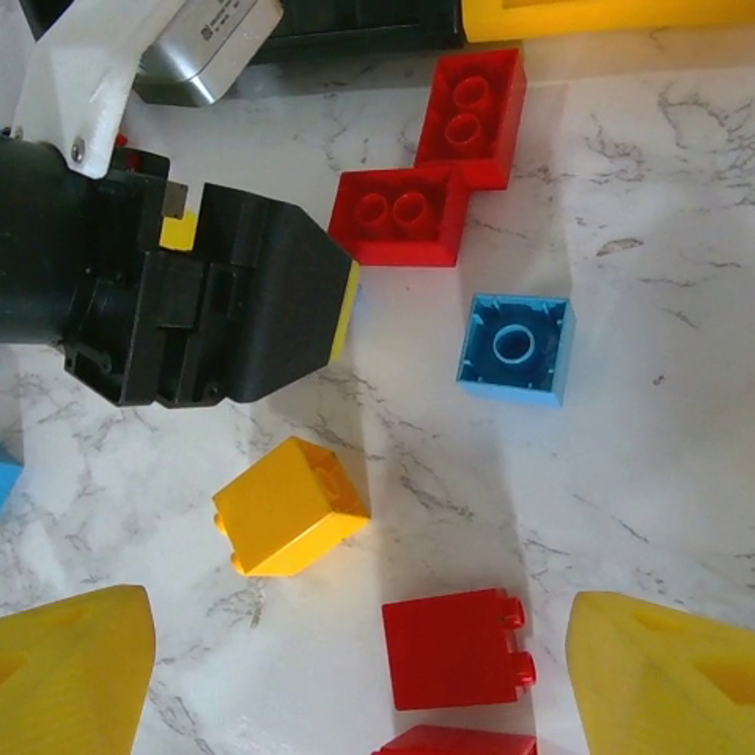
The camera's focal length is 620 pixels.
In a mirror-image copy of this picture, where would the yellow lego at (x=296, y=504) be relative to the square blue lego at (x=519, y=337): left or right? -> Right
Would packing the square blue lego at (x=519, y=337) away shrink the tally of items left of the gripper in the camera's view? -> No
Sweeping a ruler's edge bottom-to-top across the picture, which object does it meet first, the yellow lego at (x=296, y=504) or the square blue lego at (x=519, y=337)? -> The yellow lego
